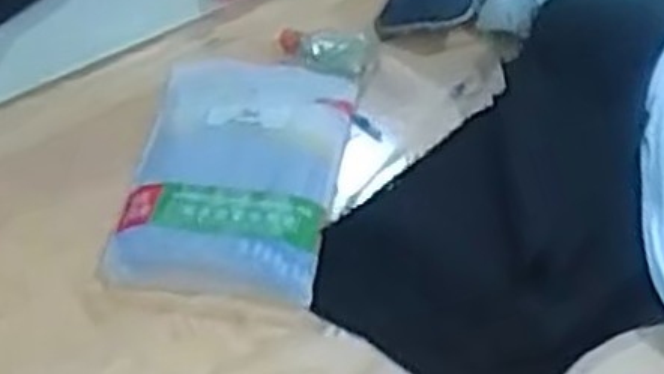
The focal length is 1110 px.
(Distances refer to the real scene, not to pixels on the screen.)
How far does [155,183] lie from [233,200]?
0.156 ft

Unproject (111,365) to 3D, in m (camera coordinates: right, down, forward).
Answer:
(-0.110, 0.089, 0.553)

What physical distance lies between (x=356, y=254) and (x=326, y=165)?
6.5 centimetres

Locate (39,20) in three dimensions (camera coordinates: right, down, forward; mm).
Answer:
(-193, -110, 734)

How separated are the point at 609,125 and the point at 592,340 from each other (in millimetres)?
112

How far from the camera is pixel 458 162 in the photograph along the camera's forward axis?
607 mm

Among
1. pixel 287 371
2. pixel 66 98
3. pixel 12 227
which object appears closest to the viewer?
pixel 287 371

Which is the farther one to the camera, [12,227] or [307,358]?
[12,227]

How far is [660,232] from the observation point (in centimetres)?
54.8

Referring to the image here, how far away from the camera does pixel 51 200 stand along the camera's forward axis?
0.631 m

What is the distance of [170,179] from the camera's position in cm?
61.8

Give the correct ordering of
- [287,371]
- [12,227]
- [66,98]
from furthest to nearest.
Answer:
[66,98]
[12,227]
[287,371]

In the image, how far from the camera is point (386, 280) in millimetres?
567

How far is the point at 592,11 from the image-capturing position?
2.092 feet

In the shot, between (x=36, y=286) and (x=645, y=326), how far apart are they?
0.313 m

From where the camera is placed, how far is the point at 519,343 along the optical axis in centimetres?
54.0

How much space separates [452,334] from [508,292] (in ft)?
0.113

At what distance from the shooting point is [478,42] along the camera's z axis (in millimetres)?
701

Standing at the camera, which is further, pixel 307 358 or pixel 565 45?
pixel 565 45

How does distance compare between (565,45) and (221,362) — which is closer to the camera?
(221,362)

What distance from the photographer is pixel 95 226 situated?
2.013ft

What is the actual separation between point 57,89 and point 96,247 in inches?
5.24

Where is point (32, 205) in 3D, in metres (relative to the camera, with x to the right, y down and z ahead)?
(-0.171, 0.010, 0.632)
